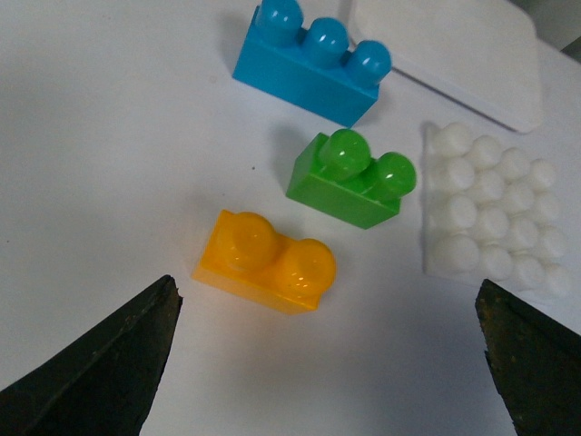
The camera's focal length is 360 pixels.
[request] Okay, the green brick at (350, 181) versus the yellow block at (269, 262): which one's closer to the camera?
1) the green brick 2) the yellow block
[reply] 2) the yellow block
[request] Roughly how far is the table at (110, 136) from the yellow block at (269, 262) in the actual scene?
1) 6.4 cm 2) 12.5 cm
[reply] 2) 12.5 cm
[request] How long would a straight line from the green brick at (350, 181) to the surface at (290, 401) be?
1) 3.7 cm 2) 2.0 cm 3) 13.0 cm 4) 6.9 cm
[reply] 3) 13.0 cm
